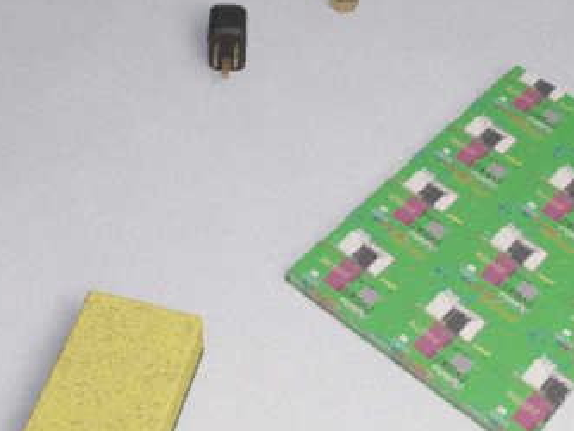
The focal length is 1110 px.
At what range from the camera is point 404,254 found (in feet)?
2.060

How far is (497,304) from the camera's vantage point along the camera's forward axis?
1.998 feet

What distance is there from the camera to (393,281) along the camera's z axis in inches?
24.25

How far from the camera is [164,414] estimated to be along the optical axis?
21.16 inches

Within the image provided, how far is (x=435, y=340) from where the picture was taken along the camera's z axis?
593mm

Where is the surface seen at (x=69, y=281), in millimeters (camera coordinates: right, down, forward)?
(-120, 36, 620)

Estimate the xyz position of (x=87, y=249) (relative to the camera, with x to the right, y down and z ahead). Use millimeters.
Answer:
(-113, 19, 635)

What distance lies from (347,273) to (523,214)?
11.4cm

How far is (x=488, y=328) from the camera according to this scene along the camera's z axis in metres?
0.599

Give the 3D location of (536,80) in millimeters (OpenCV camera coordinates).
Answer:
(164, -89, 721)

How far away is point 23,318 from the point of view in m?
0.605

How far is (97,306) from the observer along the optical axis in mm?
573

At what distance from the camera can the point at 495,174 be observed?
2.191 feet
